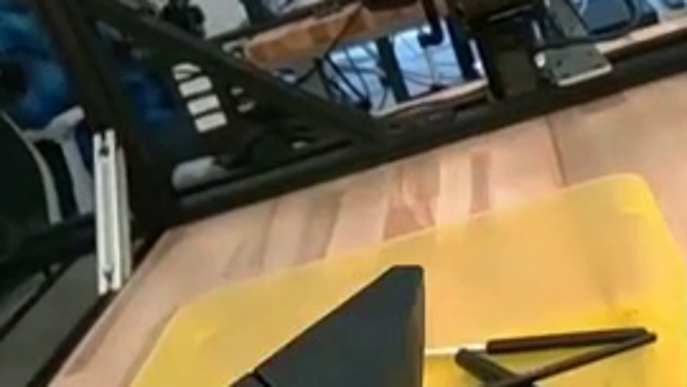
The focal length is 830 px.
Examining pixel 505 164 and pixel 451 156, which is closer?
pixel 505 164

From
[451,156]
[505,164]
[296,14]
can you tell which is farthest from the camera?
[296,14]

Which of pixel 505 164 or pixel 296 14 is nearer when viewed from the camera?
pixel 505 164

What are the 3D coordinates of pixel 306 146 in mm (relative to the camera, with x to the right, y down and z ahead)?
(-33, -47, 838)

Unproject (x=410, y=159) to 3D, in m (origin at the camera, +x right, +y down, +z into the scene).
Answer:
(0.064, -0.032, 0.764)

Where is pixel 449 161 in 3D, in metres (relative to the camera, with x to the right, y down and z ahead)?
(0.093, -0.028, 0.718)

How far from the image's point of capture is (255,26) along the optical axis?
1.94m

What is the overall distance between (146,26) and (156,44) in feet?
0.06

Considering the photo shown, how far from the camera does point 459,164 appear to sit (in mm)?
701

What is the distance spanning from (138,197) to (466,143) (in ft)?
1.01

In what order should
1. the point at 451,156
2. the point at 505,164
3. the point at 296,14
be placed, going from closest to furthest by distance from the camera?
the point at 505,164
the point at 451,156
the point at 296,14

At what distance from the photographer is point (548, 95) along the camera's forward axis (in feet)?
2.41

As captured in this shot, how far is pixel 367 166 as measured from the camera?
78.3 cm

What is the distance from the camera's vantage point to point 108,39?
770 millimetres

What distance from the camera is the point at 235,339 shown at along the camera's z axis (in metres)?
0.47

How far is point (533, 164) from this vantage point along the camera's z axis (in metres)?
0.64

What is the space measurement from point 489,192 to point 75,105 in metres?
0.45

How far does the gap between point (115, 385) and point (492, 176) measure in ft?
1.00

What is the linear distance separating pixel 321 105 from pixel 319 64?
3.491ft

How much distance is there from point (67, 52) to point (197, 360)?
1.341 feet

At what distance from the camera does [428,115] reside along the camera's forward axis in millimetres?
797

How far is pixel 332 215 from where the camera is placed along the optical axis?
70.6cm
